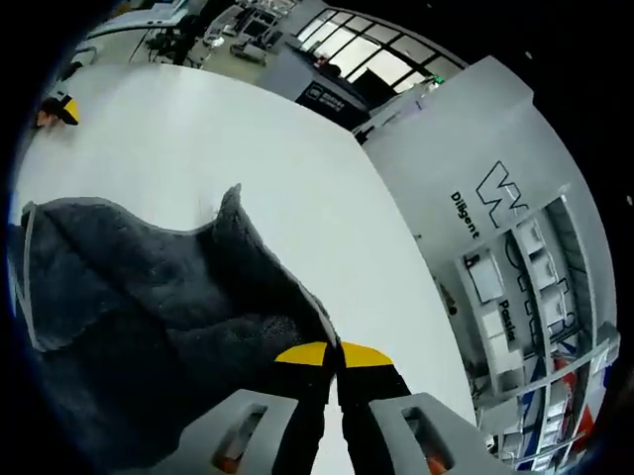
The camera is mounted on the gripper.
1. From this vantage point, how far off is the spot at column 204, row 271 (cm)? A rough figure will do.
17
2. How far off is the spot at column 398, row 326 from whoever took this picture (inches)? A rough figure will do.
15
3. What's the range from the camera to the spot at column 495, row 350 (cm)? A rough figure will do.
127
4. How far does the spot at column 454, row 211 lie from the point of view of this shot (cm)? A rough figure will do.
194
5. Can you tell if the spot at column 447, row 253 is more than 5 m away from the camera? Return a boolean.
false
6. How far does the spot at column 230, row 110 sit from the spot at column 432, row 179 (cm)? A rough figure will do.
220
